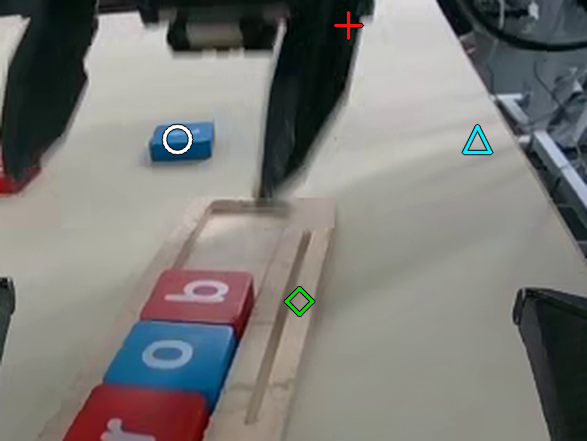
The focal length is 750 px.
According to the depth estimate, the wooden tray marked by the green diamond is 22.5 cm from the camera.
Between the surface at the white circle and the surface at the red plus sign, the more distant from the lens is the surface at the white circle.
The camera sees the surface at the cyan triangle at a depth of 36.5 cm.
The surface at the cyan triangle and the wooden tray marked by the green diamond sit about 17.5 cm from each other.
